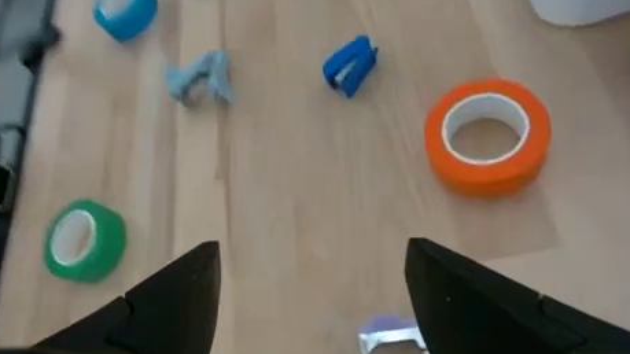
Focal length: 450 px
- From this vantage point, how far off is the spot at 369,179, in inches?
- approximately 11.3 inches
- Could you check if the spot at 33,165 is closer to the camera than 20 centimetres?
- nope
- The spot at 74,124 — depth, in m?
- approximately 0.412 metres
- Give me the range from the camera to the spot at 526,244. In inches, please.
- approximately 9.5 inches
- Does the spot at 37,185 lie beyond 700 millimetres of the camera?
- nope
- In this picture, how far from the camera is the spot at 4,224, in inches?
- approximately 15.2 inches
